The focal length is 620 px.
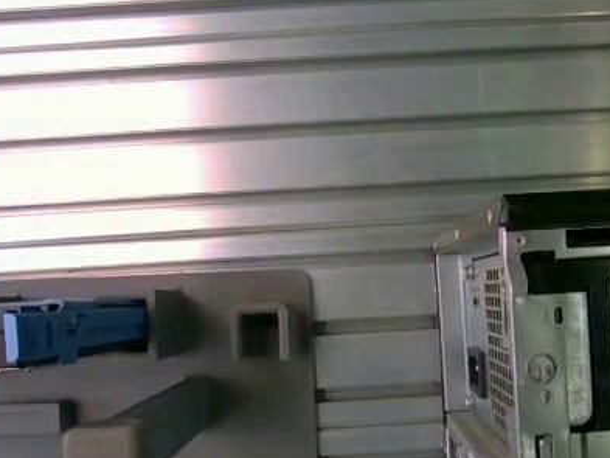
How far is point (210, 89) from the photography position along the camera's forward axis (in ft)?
1.249

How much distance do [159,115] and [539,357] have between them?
0.900ft

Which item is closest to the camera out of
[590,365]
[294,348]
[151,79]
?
[590,365]

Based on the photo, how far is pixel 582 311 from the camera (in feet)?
0.621

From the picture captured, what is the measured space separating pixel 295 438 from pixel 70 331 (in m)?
0.161

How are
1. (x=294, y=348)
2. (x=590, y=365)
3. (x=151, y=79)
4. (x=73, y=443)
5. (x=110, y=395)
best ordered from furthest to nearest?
1. (x=151, y=79)
2. (x=110, y=395)
3. (x=294, y=348)
4. (x=73, y=443)
5. (x=590, y=365)

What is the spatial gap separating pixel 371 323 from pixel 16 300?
206mm

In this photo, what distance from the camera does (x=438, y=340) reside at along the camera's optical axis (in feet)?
1.166

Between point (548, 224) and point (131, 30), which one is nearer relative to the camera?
point (548, 224)

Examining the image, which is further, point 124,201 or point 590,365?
point 124,201

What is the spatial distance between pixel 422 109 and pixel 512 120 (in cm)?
5.5

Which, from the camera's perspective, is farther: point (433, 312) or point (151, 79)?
point (151, 79)

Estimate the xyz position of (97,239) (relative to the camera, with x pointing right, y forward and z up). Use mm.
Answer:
(-124, 377, -7)

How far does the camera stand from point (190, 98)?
38.1 cm

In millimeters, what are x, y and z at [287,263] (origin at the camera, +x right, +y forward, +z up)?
(-10, 368, -21)

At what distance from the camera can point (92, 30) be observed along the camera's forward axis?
15.33 inches

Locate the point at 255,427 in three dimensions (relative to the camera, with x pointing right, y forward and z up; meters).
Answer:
(-0.029, 0.353, -0.116)

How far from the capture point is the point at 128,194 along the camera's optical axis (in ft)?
1.241

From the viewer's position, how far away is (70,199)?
380 millimetres

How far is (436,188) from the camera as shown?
0.365m

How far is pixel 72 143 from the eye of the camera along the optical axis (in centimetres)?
38.5

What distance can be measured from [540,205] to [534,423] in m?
0.070

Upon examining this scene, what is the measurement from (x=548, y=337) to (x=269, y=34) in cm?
26.4
